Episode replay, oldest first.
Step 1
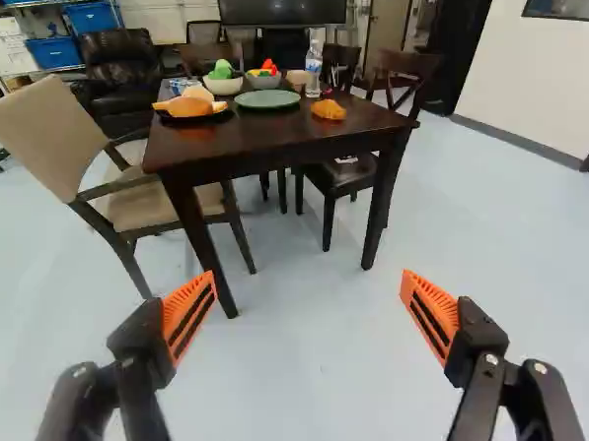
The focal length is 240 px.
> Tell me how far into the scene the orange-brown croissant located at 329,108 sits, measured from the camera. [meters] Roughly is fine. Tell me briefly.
Around 0.76 m.
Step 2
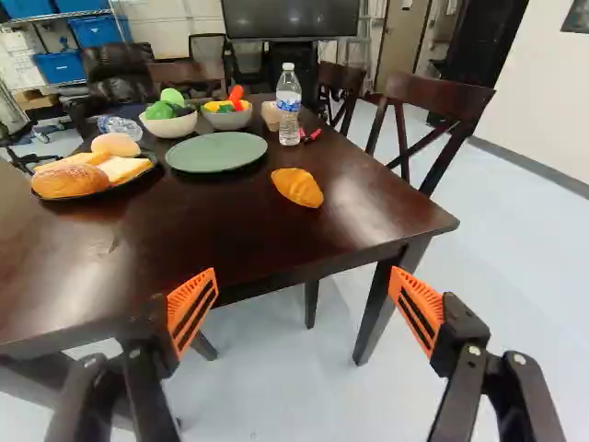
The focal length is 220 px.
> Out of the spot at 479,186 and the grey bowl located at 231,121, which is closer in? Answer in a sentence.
The grey bowl located at 231,121 is the nearer one.
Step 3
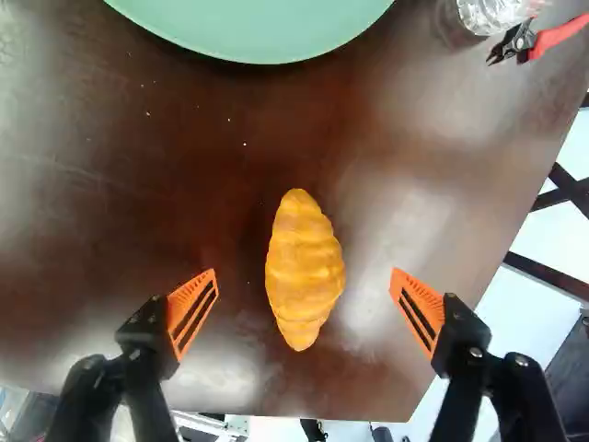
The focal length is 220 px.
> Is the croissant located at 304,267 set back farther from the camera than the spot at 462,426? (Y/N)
Y.
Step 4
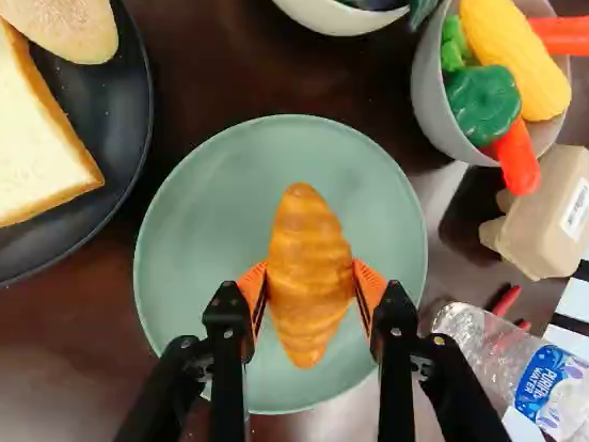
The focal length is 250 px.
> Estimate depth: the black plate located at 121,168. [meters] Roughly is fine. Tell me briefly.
0.19 m or so.
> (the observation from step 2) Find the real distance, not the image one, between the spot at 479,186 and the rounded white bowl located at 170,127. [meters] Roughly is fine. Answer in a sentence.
They're about 2.24 m apart.
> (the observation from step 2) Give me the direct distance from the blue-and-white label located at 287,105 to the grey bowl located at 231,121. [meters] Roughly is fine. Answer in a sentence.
I'd say 0.23 m.
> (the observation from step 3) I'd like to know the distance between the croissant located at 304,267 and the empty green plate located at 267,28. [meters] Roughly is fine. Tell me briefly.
Straight line: 0.17 m.
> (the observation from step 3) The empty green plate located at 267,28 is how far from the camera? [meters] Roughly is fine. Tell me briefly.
0.15 m.
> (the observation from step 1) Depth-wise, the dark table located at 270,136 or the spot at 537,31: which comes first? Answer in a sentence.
The dark table located at 270,136 is nearer the lens.
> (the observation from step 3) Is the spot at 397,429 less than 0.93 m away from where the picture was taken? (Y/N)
N.
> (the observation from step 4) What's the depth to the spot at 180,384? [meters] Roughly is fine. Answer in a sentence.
It's roughly 0.11 m from the lens.
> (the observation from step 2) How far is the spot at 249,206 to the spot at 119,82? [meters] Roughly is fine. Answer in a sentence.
My estimate is 3.04 m.
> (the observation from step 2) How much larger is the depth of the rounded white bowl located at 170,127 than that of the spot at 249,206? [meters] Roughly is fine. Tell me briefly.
Roughly 0.23 m.
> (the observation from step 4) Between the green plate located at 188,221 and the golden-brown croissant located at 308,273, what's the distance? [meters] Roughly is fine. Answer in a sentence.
That's roughly 0.10 m.
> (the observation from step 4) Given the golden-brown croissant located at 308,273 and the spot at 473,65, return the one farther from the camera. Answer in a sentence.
That would be the spot at 473,65.
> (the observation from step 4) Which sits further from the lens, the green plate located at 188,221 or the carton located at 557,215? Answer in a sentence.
That would be the carton.
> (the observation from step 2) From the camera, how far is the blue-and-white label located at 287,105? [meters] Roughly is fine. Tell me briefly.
0.57 m or so.
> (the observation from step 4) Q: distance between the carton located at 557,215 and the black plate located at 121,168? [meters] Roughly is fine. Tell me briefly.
Around 0.39 m.
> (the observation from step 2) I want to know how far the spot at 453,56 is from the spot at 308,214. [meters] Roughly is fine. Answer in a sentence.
It's about 3.43 m.
